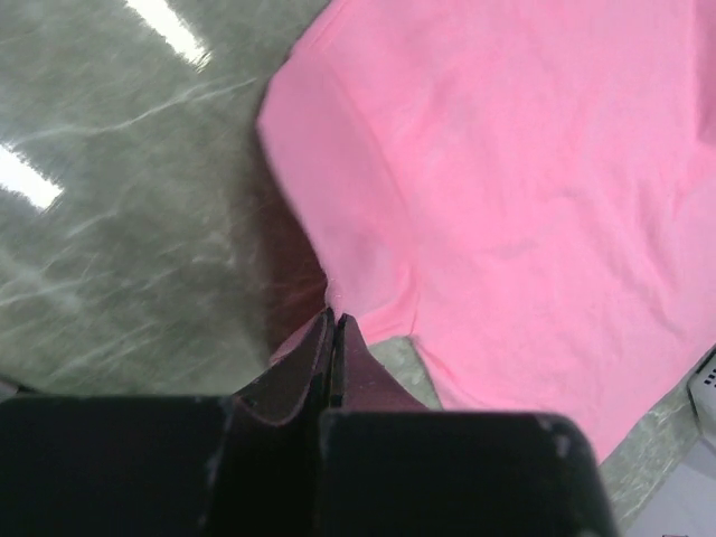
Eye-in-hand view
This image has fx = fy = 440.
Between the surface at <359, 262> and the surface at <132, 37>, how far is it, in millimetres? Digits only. 169
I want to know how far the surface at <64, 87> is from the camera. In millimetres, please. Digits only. 195
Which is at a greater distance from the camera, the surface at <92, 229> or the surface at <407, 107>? surface at <407, 107>
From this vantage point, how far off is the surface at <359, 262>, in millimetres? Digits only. 284
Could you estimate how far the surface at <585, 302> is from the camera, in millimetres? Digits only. 441
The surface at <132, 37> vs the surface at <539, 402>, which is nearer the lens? surface at <132, 37>
